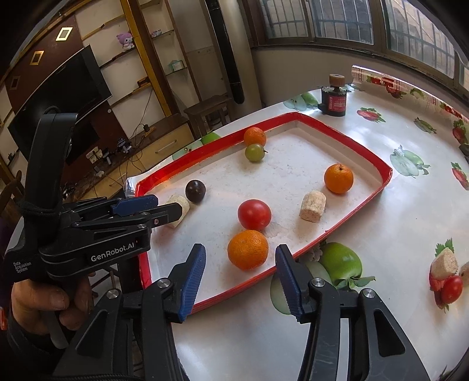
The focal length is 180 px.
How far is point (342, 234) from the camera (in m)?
0.164
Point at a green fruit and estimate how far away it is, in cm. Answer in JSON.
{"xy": [339, 259], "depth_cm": 14.8}
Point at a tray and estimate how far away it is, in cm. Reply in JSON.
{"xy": [302, 146], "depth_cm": 26.2}
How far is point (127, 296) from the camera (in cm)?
6.6
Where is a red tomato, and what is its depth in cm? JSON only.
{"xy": [254, 214], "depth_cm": 16.7}
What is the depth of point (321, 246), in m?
0.162
